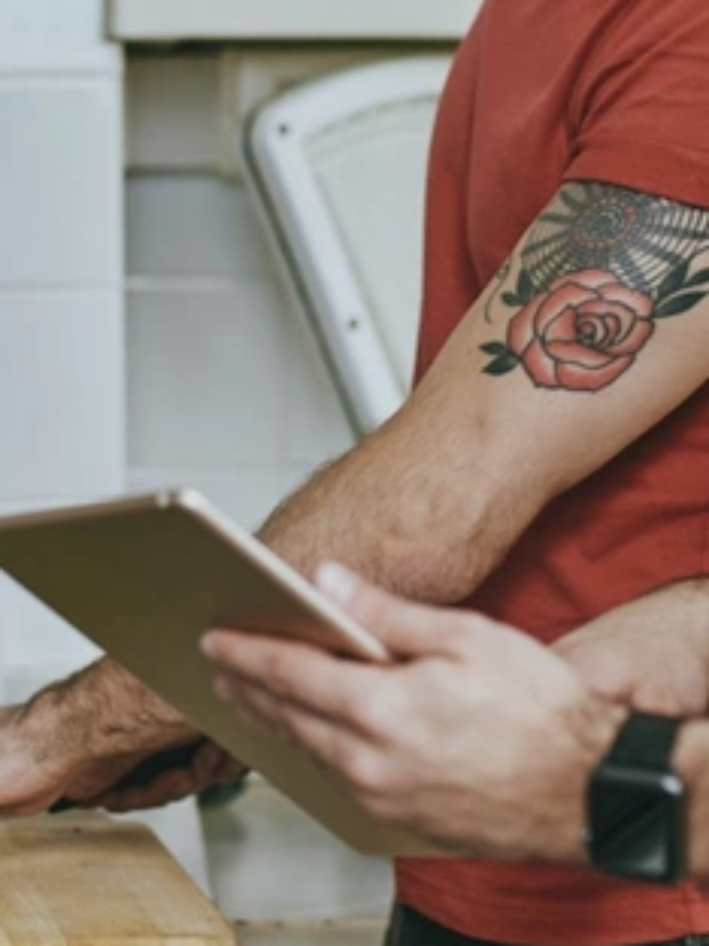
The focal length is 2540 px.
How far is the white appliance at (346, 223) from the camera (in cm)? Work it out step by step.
Endpoints: (406, 55), (363, 436)
Actual size ~ 30.2 cm
Size in the image = sqrt((406 - 363)**2 + (436 - 55)**2) = 383 px
Distance from the camera = focal length * actual size / size in the image = 2540 * 30.2 / 383 = 200.3 cm
